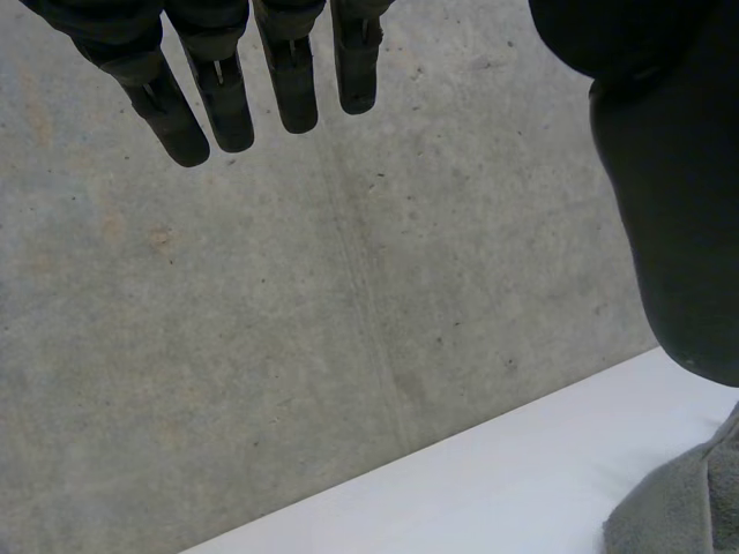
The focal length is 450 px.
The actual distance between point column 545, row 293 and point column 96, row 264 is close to 69 centimetres.
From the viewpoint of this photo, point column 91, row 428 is 57 centimetres away.
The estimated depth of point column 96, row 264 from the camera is 58 centimetres.
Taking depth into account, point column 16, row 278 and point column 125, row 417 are 22 centimetres apart.
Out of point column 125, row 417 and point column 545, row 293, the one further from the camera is point column 545, row 293.
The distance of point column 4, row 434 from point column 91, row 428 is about 9 centimetres.
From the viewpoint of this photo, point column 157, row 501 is 59 centimetres away.
